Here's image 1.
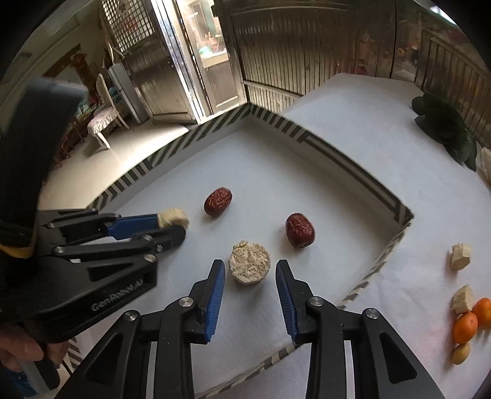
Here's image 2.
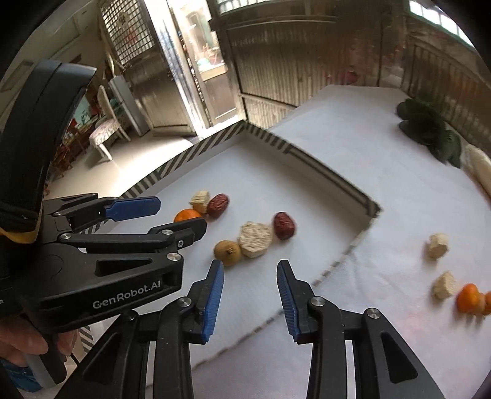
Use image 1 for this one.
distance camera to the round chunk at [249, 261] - 0.119 meters
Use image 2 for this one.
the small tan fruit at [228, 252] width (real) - 0.023 meters
